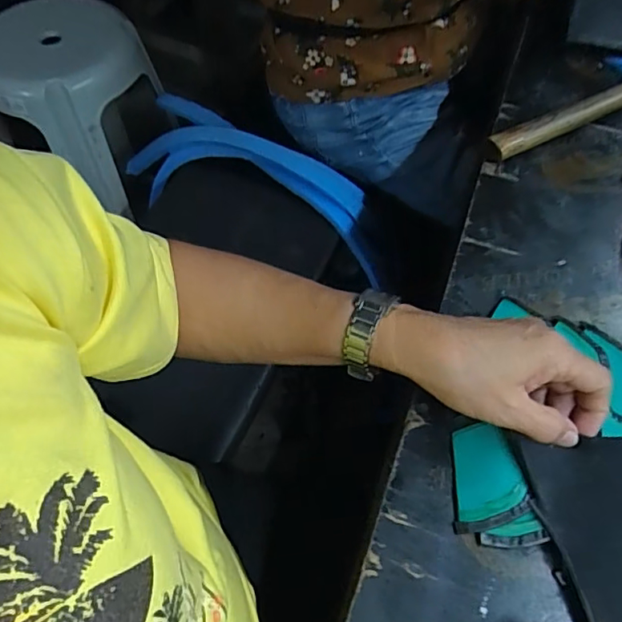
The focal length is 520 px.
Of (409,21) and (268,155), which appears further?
(268,155)

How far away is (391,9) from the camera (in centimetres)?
61.0

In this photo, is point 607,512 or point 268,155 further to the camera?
point 268,155

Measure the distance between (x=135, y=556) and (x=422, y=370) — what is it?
17.8cm

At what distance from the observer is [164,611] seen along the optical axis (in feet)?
0.709

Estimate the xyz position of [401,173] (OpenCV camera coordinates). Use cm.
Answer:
(11.8, -18.1, 68.9)

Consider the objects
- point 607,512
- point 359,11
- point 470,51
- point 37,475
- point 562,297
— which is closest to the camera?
point 37,475

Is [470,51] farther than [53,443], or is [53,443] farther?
[470,51]

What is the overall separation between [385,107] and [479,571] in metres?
0.555

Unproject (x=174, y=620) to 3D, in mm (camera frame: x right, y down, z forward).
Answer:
(-59, 134, 222)

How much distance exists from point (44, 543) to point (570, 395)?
0.300m

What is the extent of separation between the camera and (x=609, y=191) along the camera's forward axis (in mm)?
471

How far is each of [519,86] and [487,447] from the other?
0.385m

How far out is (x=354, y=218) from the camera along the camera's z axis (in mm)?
733

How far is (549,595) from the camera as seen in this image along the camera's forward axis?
0.316 m

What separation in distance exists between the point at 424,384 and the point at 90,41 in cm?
95.6

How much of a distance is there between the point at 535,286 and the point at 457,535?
0.207 metres

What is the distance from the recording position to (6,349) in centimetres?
18.0

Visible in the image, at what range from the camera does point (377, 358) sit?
317mm

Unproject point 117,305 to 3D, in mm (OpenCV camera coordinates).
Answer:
(-94, -3, 251)

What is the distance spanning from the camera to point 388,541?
331 millimetres

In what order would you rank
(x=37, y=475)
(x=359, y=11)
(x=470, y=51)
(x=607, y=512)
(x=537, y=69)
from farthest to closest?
(x=470, y=51) → (x=359, y=11) → (x=537, y=69) → (x=607, y=512) → (x=37, y=475)

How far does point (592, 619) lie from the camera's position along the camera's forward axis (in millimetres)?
300
